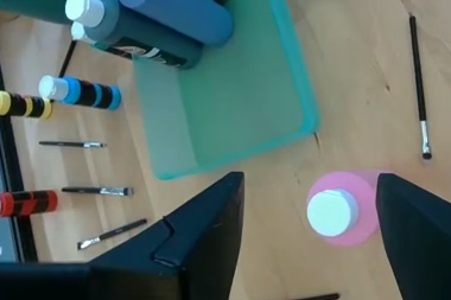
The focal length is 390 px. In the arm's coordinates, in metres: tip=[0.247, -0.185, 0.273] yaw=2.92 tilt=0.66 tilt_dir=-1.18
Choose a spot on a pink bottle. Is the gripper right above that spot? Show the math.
Pink bottle: pixel (340, 210)
Where the gripper would land: (408, 189)
Offset right in the picture ≈ -0.024 m
Offset up in the picture ≈ -0.012 m
Picture right, in the arm's axes = (cos(yaw), sin(yaw)) = (cos(2.92), sin(2.92)) = (-0.976, 0.220)
Picture up, in the arm's axes = (-sin(yaw), cos(yaw)) = (-0.220, -0.976)
Move = offset right · picture right + offset up · picture up = -0.024 · (-0.976, 0.220) + (-0.012) · (-0.220, -0.976) = (0.026, 0.006) m
Goal = tip + move = (0.247, -0.185) + (0.026, 0.006) = (0.273, -0.179) m
Distance to move = √(0.026² + 0.006²) = 0.027 m
Lined up (within 0.02 m)? 0.027 ≥ 0.02, so no
